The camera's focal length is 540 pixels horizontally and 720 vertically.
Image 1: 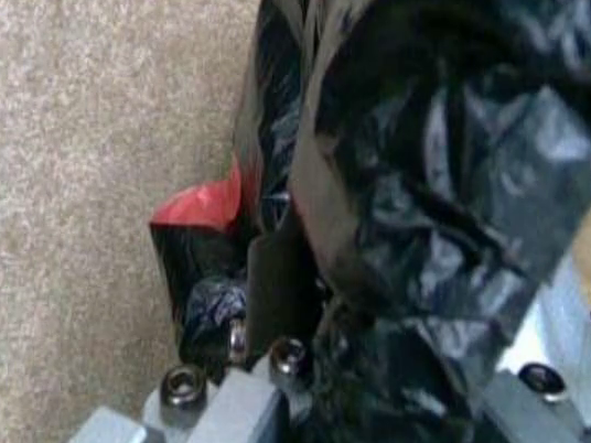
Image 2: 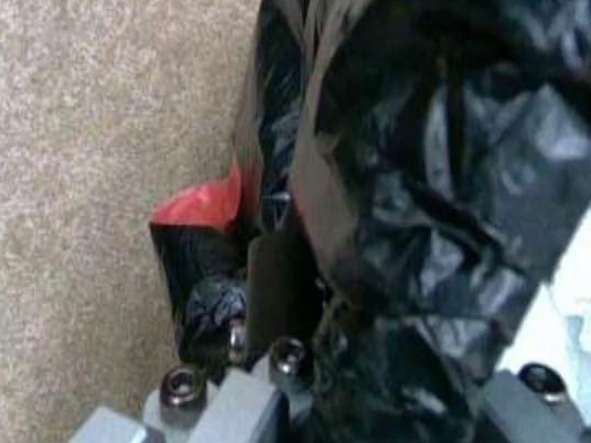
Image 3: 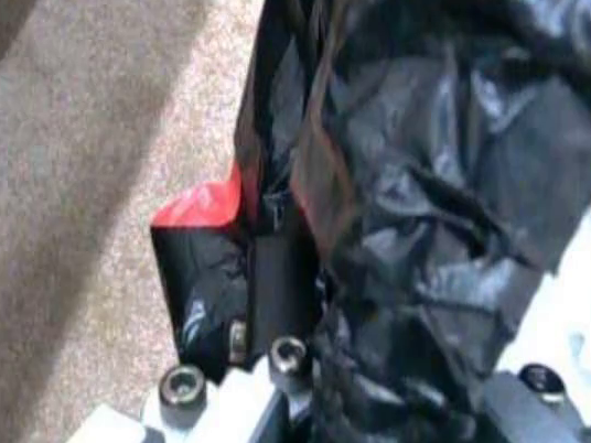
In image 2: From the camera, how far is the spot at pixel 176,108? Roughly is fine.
I'd say 34cm.
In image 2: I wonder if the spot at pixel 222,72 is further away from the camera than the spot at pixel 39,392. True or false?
True.
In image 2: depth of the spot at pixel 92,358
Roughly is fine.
Roughly 29cm.
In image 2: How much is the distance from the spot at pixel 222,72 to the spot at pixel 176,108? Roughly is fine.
Looks like 4cm.
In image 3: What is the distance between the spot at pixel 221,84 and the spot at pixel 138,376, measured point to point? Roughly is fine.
Straight line: 24cm.
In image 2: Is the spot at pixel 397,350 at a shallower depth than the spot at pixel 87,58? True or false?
True.
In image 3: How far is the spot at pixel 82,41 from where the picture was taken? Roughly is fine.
I'd estimate 53cm.
